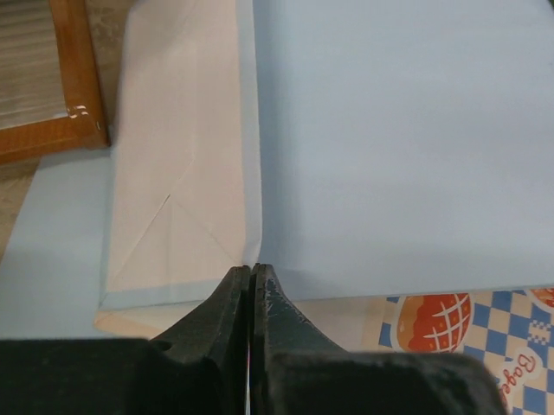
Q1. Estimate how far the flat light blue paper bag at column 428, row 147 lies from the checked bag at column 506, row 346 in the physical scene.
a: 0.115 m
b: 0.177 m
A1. a

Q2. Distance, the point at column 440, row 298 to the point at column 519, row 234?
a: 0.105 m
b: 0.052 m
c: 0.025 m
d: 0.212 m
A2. b

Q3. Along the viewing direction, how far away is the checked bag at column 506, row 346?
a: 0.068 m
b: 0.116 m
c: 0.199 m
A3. c

